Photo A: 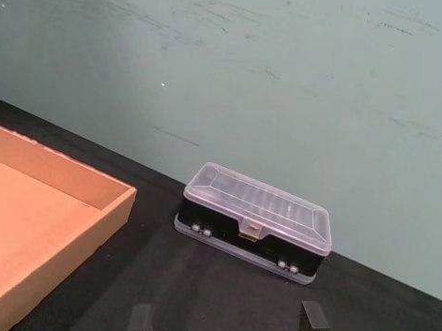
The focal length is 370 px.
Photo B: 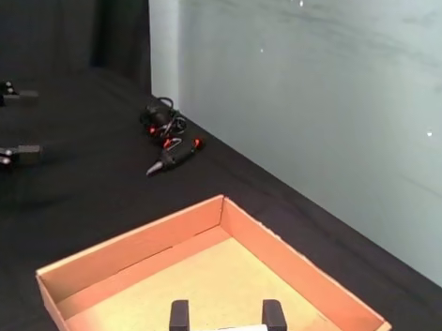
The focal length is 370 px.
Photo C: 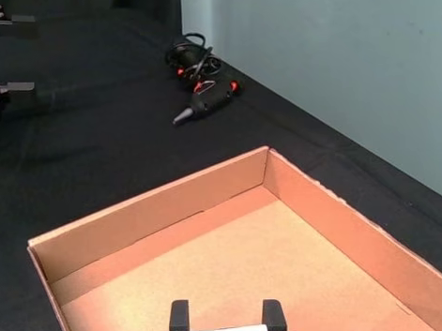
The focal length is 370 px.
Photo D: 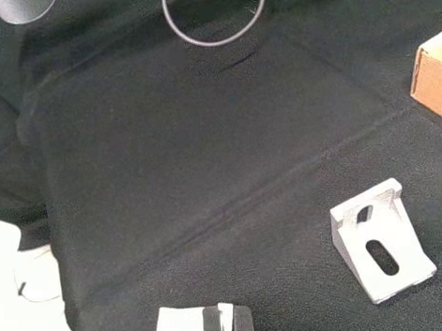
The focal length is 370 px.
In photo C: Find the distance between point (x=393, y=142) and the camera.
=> 68.5 cm
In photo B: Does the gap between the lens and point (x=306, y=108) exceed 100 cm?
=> No
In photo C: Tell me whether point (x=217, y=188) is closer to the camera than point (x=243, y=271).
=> No
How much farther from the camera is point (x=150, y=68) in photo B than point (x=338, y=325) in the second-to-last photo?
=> 79.9 cm
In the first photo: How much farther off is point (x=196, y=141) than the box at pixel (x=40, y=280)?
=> 51.7 cm
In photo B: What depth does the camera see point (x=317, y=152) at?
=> 80.3 cm
